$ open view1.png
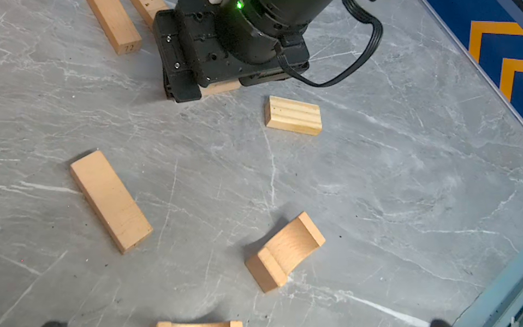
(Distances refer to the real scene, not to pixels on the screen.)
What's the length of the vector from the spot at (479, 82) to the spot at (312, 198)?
15.4 in

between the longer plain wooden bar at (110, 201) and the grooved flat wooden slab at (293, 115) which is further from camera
the grooved flat wooden slab

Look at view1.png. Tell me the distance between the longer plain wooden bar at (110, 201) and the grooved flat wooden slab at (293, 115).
7.7 in

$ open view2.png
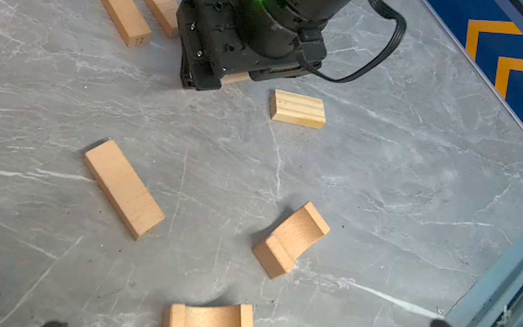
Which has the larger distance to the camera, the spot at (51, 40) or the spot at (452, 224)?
the spot at (452, 224)

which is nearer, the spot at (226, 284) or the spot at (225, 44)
the spot at (225, 44)

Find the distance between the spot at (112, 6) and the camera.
13.6 in

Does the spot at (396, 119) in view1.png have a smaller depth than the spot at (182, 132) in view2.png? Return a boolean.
false

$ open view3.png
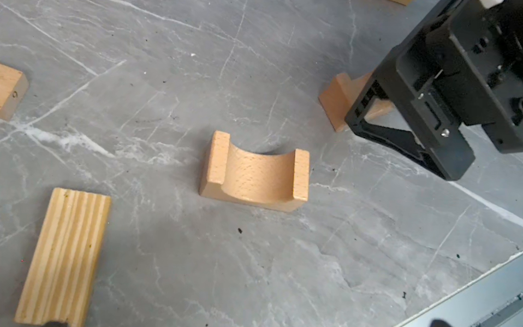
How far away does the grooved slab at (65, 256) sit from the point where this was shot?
7.1 in

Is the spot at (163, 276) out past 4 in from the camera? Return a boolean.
true

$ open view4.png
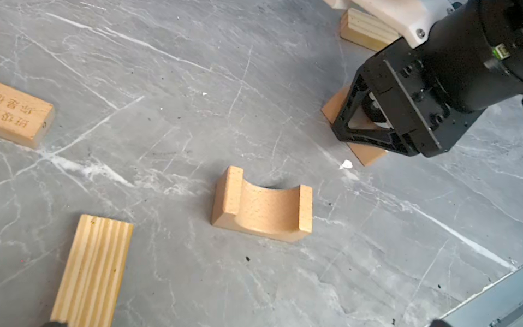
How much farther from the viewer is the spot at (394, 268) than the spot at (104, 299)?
3.7 in

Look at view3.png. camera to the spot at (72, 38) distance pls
9.1 in

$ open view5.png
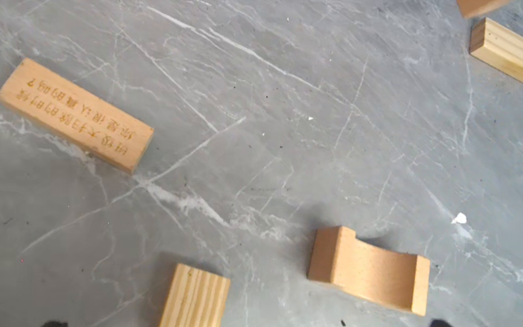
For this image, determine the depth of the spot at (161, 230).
8.0 in

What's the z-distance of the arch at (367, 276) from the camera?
9.0 in

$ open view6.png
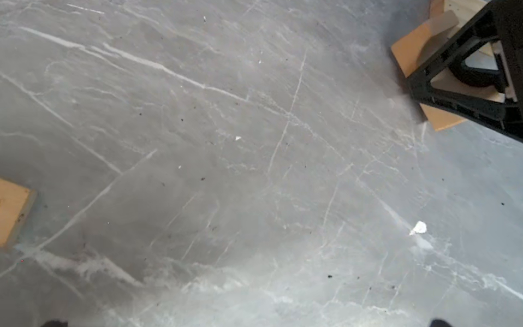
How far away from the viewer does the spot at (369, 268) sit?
8.9 in

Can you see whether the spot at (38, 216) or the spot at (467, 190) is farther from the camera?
the spot at (467, 190)

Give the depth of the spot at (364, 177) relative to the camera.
9.1 in

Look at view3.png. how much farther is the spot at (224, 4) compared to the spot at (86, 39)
1.6 in

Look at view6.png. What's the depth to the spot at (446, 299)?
9.4 in

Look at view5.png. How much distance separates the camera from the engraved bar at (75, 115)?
7.3 in

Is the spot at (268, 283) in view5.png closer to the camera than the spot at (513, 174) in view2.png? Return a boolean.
true

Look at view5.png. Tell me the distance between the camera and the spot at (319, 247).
8.7 in

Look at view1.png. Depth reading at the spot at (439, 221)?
16.6 in

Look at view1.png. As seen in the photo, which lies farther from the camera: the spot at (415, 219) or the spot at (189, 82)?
the spot at (415, 219)

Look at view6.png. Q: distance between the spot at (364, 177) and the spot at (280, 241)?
2.6 in

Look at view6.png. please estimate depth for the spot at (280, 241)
8.3 in

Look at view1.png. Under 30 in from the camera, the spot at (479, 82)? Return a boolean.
true

